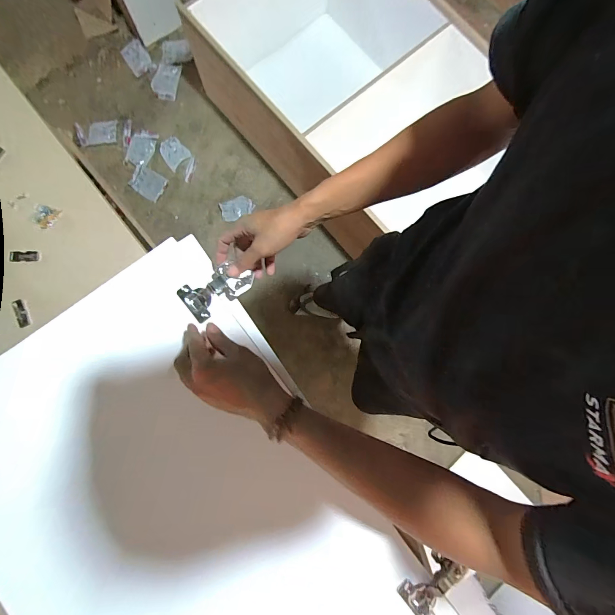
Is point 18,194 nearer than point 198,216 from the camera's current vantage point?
Yes

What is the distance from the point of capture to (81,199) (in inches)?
20.58

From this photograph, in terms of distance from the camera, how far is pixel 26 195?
20.94 inches

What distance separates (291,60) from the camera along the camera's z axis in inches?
66.17

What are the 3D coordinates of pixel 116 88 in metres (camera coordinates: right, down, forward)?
(-1.060, -1.216, 1.758)

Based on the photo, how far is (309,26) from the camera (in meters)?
1.587

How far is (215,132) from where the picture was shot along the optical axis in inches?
64.78

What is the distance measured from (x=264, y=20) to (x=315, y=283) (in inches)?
48.19

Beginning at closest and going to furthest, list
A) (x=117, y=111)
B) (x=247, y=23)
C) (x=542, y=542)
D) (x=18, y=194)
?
(x=542, y=542) < (x=18, y=194) < (x=247, y=23) < (x=117, y=111)

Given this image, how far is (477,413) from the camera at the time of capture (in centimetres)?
36.5

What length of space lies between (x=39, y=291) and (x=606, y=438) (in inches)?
27.47

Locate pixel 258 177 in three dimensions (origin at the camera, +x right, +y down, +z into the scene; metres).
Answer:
(-0.237, -0.631, 1.544)

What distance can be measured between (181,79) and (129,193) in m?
0.699

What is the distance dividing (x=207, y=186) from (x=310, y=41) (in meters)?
0.941

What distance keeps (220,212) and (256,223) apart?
1.221 metres

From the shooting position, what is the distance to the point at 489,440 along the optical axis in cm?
37.5

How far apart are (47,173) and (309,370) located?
116.0cm

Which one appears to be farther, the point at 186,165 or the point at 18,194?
the point at 186,165

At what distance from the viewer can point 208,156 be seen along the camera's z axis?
1.590 m

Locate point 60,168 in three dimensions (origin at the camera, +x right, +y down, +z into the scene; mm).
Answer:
(-414, -232, 530)

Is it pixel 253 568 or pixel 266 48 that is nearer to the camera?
pixel 253 568

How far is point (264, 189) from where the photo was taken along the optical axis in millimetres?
1530

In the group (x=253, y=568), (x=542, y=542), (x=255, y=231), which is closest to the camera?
(x=542, y=542)
